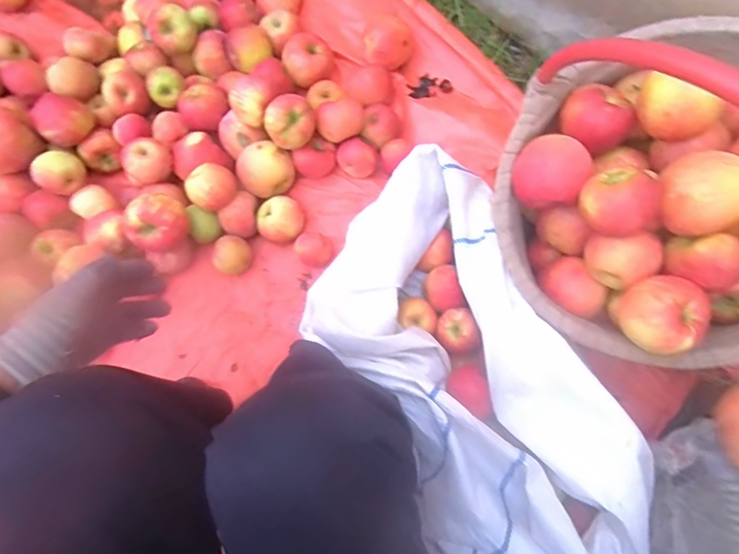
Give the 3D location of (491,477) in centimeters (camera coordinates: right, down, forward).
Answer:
(14.3, 23.4, 51.7)

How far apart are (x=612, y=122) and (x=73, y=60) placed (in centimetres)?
81.8

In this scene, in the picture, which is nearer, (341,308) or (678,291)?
(678,291)

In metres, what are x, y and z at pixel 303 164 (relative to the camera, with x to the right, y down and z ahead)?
(-0.107, -0.184, 0.722)

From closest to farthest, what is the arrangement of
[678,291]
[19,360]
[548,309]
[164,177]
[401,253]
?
[19,360]
[678,291]
[548,309]
[401,253]
[164,177]

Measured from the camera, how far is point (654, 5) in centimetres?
54.0

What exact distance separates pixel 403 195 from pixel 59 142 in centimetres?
57.6

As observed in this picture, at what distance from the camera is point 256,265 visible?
29.38 inches

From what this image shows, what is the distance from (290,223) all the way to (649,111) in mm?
500

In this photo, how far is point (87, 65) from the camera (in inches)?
29.75

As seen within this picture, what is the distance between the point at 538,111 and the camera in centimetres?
52.0

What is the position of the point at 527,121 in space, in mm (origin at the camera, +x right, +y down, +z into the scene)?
(186, -183, 519)

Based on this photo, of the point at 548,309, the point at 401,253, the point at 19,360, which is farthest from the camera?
the point at 401,253

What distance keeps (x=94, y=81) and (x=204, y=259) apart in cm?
37.8

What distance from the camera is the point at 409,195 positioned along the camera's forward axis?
0.603 metres

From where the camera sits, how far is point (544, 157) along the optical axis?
49.3 cm

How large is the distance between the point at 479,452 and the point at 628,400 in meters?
0.250

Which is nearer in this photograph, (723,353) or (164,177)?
(723,353)

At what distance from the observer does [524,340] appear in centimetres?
51.2

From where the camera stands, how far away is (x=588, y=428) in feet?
1.516

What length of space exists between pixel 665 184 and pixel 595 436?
0.267m

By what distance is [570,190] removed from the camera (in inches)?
18.99

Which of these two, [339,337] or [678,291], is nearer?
[678,291]
